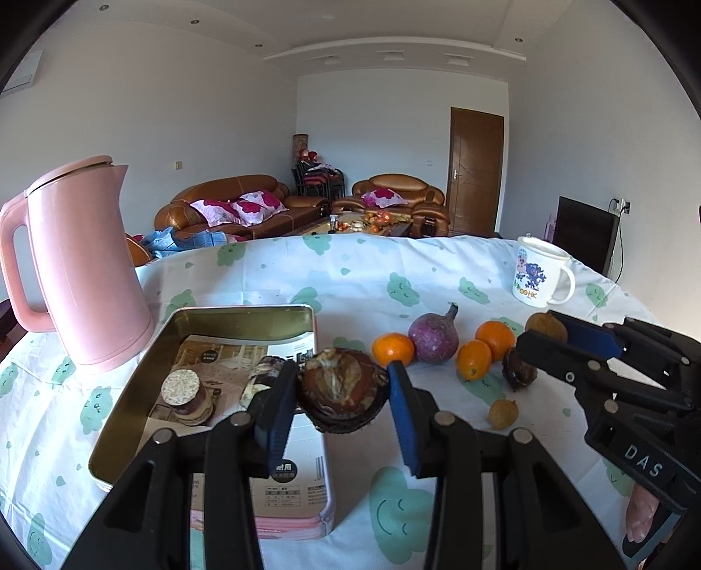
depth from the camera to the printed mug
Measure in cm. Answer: Approximately 32.3 cm.
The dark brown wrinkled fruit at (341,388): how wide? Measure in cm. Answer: 3.5 cm, roughly.
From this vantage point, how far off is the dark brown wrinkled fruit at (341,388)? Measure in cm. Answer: It's roughly 10.2 cm from the lens.
